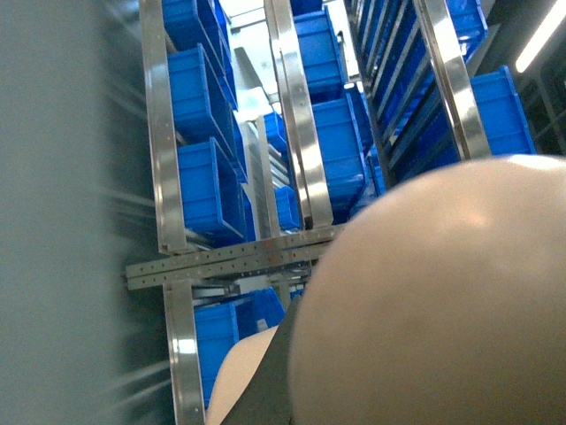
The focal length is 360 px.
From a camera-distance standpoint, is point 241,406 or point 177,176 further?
point 177,176

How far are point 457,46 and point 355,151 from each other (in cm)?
51.4

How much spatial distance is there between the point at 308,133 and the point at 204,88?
51.4cm

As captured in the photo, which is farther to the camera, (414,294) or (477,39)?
(477,39)

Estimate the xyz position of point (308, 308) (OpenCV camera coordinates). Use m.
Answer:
(0.003, 0.018, 0.070)

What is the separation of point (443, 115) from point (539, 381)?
1503mm

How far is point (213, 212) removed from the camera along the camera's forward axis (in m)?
1.365

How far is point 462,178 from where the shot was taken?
0.206 feet

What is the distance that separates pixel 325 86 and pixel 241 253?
2.416 ft

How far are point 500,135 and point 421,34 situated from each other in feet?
1.736

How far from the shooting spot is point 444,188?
62mm

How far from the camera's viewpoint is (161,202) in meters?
1.343

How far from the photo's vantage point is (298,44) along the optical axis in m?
1.401

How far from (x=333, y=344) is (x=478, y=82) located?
4.706ft

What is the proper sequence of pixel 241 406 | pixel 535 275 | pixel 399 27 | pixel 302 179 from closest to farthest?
1. pixel 535 275
2. pixel 241 406
3. pixel 302 179
4. pixel 399 27

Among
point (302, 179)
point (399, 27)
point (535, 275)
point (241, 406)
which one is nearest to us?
point (535, 275)

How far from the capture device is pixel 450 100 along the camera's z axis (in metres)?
1.217

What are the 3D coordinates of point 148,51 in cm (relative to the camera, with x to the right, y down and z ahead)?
(-60.7, -71.5, 149.9)

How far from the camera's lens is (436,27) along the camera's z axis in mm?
1273

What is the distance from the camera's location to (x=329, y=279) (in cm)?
6.7

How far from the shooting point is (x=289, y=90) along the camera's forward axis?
53.18 inches

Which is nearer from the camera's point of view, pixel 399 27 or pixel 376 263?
pixel 376 263

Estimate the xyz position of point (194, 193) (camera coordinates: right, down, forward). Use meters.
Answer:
(-0.379, -0.103, 1.388)
